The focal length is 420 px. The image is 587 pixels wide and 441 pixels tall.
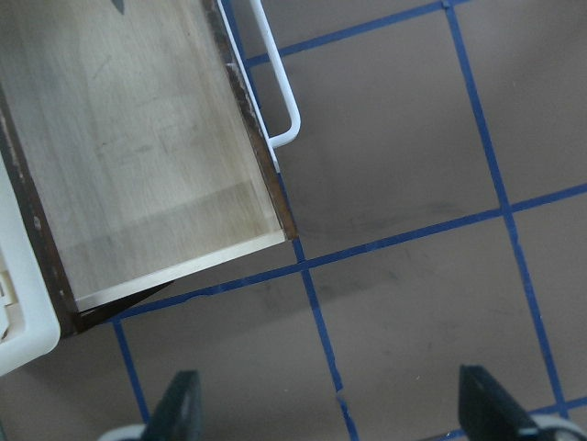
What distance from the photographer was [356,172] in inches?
19.35

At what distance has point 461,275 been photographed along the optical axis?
1.599 feet

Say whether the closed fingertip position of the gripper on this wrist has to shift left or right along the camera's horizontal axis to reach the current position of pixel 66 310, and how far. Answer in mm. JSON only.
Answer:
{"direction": "left", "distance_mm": 178}

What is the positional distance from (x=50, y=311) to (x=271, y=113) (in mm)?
309

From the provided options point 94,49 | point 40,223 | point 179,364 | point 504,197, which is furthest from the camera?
point 179,364

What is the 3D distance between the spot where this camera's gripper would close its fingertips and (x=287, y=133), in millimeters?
230

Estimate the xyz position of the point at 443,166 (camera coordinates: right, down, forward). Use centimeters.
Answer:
(16.5, -5.8, 48.5)

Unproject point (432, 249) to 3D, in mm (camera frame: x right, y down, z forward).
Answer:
(154, 36, 488)

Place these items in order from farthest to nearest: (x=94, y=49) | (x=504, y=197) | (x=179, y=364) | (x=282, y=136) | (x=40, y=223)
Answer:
(x=179, y=364), (x=504, y=197), (x=94, y=49), (x=282, y=136), (x=40, y=223)

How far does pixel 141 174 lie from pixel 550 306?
1.518 feet

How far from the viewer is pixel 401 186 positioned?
1.603 ft

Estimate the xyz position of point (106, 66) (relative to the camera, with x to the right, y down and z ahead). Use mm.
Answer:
(-173, -136, 380)

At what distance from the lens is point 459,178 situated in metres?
0.484

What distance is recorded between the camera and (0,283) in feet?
0.898

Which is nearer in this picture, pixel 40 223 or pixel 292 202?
pixel 40 223

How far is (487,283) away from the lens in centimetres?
48.6

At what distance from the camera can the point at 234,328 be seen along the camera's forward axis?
0.508 m

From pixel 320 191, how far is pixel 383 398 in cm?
25.4

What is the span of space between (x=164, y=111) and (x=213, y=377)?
0.316m

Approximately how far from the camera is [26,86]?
0.379 meters

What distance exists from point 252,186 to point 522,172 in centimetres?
31.0

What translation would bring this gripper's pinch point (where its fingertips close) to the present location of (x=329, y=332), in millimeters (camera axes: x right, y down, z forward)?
(26, 75, 341)

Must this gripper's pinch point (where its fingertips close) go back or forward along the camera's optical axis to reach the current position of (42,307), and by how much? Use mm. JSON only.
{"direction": "forward", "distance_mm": 131}

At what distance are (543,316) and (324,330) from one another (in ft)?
0.823

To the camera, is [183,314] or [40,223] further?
[183,314]

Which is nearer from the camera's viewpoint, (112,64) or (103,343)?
(112,64)

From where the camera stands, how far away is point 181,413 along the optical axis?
12.1cm
